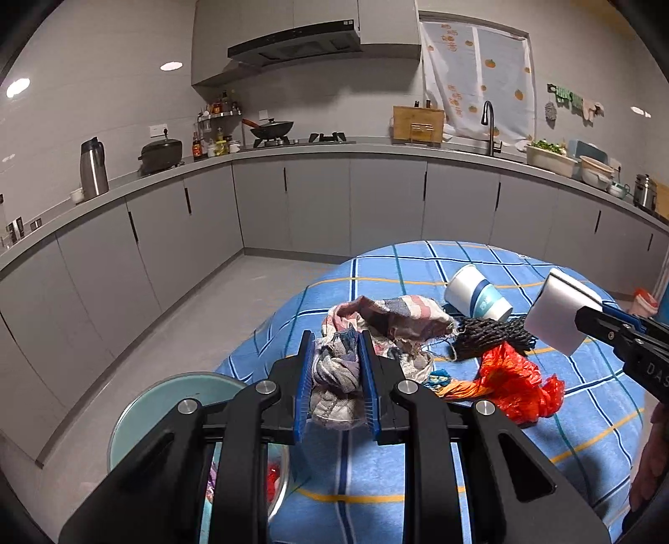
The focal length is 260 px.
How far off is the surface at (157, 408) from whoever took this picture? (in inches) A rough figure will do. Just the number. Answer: 9
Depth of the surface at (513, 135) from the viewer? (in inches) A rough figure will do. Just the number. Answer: 55
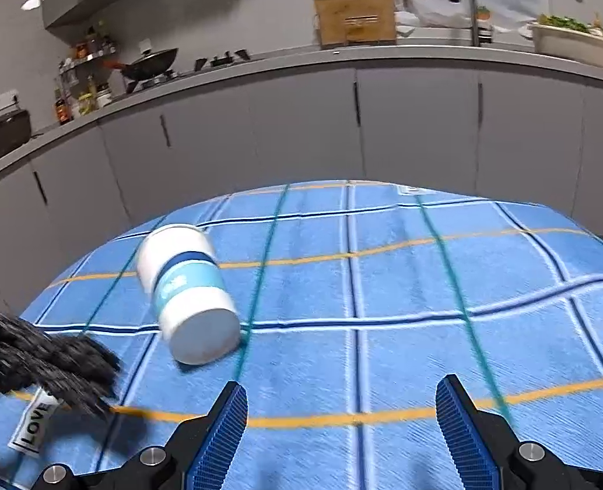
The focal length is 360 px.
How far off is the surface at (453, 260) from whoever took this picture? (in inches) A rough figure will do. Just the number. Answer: 11
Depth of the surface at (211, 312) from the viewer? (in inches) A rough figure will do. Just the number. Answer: 8
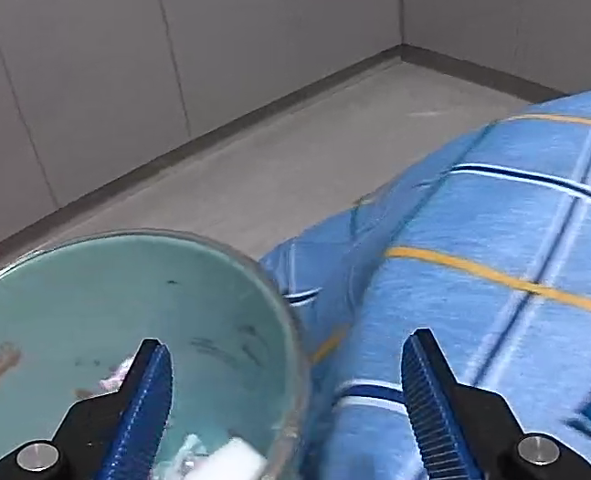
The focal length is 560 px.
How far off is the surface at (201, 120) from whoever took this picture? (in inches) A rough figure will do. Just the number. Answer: 57
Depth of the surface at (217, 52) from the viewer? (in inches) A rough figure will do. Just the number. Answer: 54
